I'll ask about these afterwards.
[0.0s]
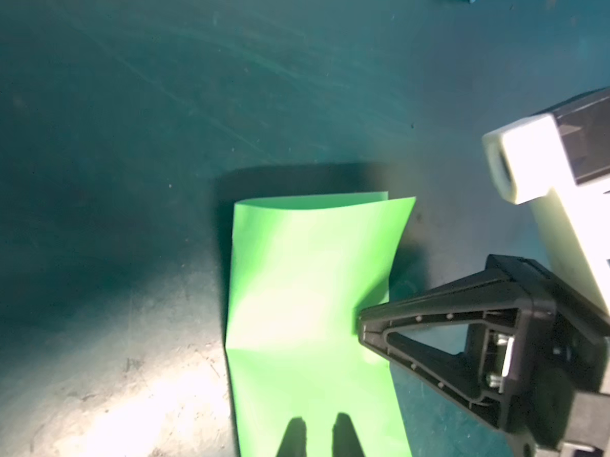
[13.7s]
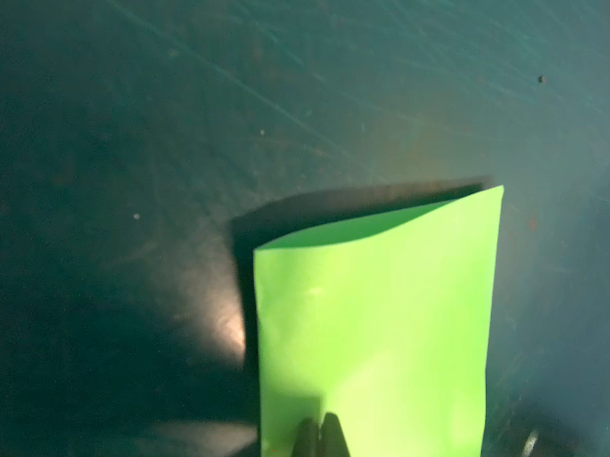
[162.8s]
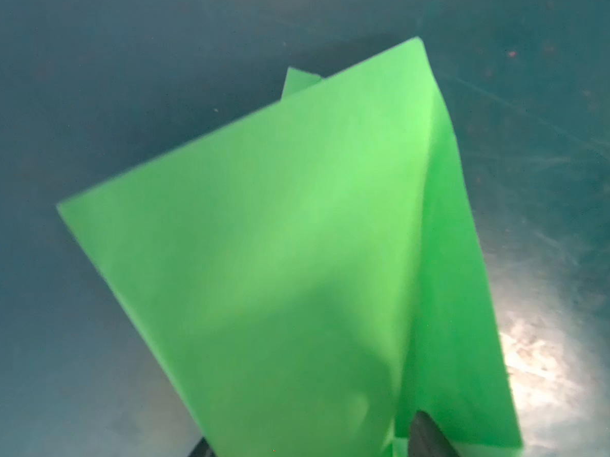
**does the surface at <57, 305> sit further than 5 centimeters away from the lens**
yes

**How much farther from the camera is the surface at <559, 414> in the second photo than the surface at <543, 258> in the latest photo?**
9.1 centimeters

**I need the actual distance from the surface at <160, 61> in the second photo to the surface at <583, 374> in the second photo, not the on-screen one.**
approx. 26.5 centimeters

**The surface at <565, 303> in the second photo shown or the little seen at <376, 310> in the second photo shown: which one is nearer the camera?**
the little seen at <376, 310> in the second photo shown

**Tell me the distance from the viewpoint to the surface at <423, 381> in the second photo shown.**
approx. 11.5 centimeters

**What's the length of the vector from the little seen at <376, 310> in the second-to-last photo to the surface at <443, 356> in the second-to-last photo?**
approx. 4.2 centimeters

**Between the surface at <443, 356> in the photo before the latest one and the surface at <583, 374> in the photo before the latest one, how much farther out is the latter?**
approx. 8.5 centimeters

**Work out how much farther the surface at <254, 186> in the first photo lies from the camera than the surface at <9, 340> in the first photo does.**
approx. 3.6 centimeters

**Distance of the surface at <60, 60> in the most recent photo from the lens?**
approx. 12.1 centimeters

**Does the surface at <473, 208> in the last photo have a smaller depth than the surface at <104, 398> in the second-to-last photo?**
no

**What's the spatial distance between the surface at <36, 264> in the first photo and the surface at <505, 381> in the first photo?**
approx. 19.2 centimeters

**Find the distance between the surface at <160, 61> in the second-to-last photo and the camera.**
approx. 6.2 centimeters

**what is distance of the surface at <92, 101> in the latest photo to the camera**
approx. 12.1 centimeters

